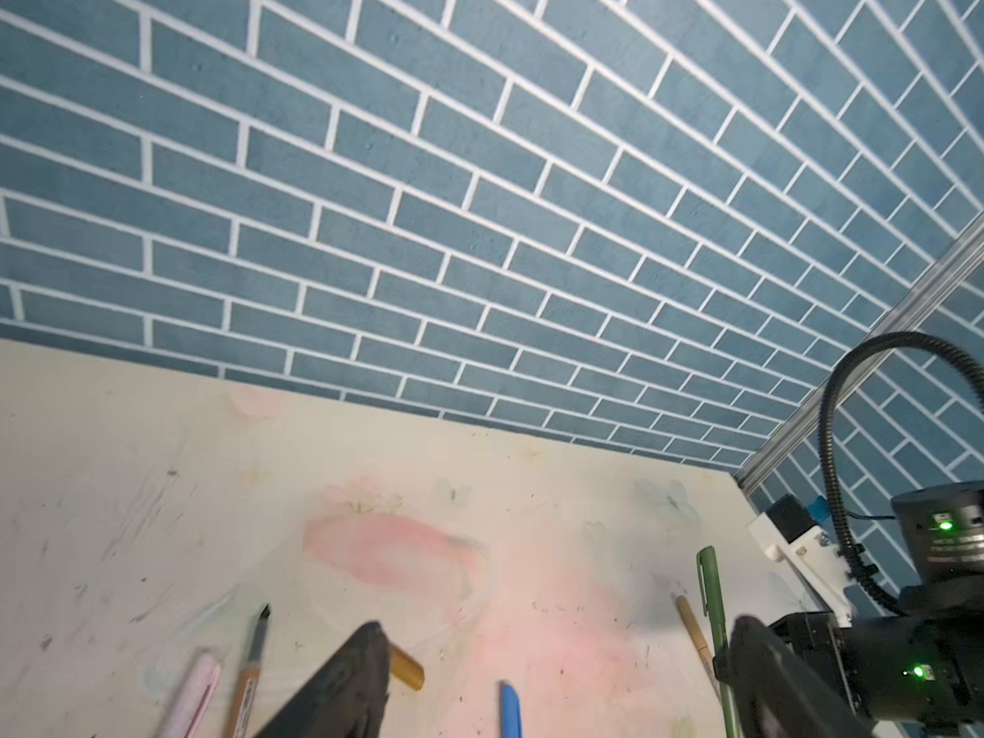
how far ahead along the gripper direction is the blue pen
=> Approximately 157 mm.
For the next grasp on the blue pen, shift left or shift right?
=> Looks like left.
